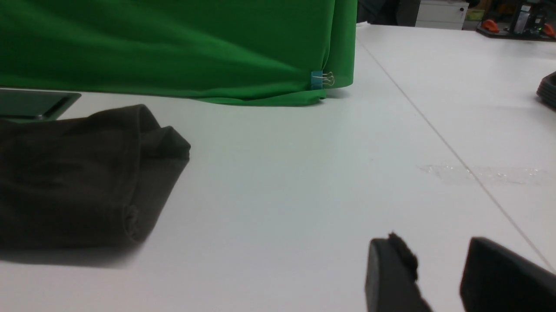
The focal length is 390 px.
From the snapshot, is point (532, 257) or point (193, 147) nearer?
point (532, 257)

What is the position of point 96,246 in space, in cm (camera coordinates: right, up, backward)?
(-16.8, -7.4, -35.0)

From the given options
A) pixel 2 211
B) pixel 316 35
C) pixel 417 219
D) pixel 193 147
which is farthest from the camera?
pixel 316 35

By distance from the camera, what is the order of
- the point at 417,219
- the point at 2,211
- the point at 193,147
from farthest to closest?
the point at 193,147 > the point at 417,219 > the point at 2,211

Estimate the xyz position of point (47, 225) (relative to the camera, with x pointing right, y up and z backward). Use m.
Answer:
(-0.202, -0.053, -0.337)

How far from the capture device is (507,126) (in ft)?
2.098

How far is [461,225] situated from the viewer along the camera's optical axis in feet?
1.371

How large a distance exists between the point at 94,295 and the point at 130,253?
0.049 m

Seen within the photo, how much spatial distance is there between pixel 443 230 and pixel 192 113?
0.393 meters

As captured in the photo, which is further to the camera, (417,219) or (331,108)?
(331,108)

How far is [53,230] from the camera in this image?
1.106ft

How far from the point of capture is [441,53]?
995mm

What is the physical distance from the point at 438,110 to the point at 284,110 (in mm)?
269

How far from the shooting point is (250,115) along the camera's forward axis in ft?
2.024

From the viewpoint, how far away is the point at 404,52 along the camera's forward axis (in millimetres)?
982

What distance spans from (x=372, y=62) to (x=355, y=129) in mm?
355

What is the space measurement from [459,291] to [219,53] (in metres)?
0.473

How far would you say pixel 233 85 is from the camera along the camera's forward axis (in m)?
0.653

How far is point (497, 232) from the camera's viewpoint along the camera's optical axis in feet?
1.353

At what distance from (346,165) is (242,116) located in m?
0.196

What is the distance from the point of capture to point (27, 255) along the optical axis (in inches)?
13.45

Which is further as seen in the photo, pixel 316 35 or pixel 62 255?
pixel 316 35

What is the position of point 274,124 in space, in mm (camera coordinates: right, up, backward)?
(-17, 59, -594)
